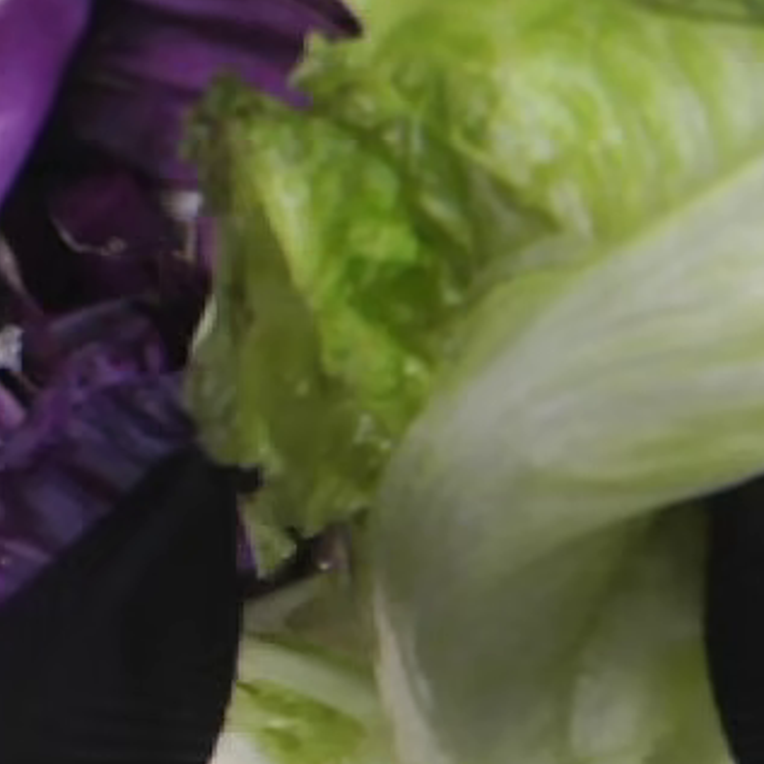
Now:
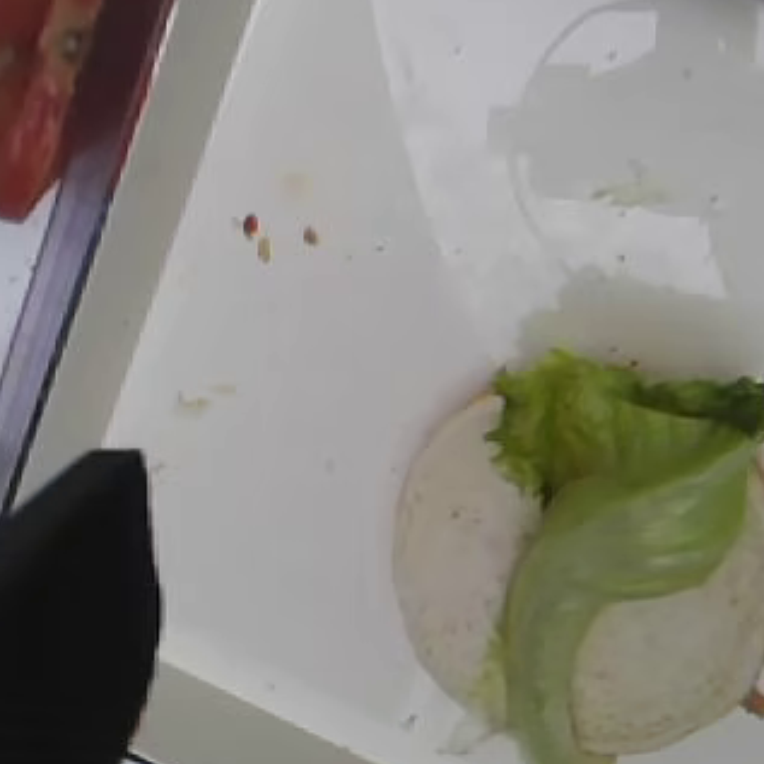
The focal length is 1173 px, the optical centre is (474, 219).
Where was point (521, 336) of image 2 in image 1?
out of view
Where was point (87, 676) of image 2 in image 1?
on the gripper
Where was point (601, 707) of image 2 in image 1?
out of view
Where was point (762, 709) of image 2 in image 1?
out of view
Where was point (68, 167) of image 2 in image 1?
out of view
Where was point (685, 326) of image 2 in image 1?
out of view
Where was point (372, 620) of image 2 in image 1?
out of view
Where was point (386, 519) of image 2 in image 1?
out of view
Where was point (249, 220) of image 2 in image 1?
out of view
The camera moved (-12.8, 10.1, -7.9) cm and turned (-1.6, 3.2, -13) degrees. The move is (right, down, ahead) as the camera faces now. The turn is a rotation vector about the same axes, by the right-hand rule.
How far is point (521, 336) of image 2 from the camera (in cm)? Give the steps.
Match in image 1: out of view, so can't triangulate
Estimated depth ≈ 28.1 cm
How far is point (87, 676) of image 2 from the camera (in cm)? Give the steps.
Match in image 1: it moves with the camera, so can't triangulate
Estimated depth ≈ 10.1 cm
